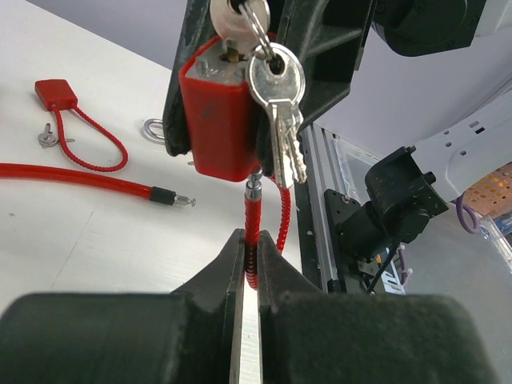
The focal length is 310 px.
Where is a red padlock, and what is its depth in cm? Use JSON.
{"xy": [221, 108], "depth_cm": 7.2}
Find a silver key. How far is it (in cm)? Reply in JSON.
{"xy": [278, 92], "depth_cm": 7.1}
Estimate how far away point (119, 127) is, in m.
0.388
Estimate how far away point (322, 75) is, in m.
0.129
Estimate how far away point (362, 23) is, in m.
0.118
